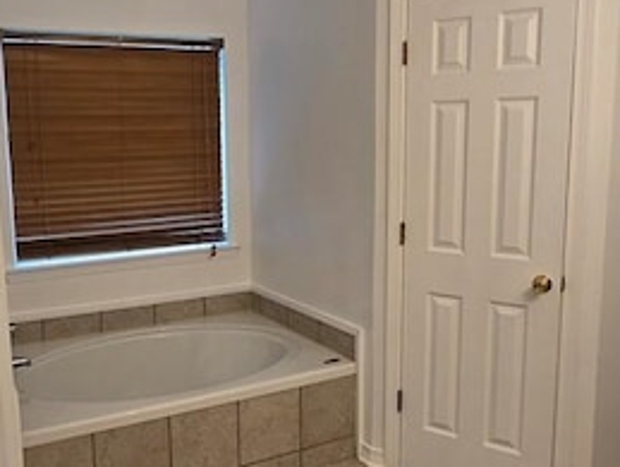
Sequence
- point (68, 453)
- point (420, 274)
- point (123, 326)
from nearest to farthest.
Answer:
point (68, 453) → point (420, 274) → point (123, 326)

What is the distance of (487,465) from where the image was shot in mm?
2618

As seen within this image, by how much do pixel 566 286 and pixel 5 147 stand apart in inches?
93.0

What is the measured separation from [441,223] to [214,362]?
143cm

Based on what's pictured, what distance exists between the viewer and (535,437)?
2506 millimetres

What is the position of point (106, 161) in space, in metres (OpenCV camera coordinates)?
(-1.01, -0.35, 3.17)

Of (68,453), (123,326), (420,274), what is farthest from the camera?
(123,326)

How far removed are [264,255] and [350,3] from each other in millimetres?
1385

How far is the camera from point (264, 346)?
3.26 m

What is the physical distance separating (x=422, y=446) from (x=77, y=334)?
1663 mm

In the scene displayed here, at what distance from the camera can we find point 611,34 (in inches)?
87.7

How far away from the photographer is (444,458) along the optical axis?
2.71 m

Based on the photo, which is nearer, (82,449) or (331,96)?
(82,449)

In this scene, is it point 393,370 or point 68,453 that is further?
point 393,370

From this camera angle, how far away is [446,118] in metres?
2.52

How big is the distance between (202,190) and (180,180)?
134 millimetres

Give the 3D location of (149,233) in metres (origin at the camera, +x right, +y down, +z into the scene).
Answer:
(-0.84, 0.00, 3.33)

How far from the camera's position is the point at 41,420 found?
2273 mm

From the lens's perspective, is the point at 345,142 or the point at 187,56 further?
the point at 187,56

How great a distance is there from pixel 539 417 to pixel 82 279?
209cm

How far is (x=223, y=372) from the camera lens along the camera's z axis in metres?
3.34

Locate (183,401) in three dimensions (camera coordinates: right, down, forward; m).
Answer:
(-0.49, 0.64, 2.48)

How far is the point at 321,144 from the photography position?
118 inches
